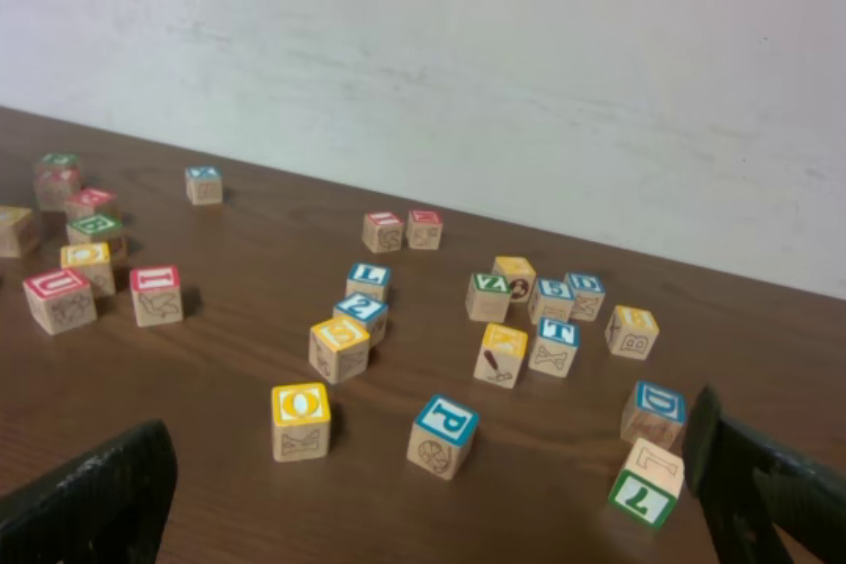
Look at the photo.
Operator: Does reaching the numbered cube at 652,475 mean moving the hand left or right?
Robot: right
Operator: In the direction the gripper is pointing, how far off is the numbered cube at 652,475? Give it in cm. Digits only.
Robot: 13.9
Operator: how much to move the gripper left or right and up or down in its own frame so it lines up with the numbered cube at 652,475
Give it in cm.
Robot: 12.4 right, then 14.4 down
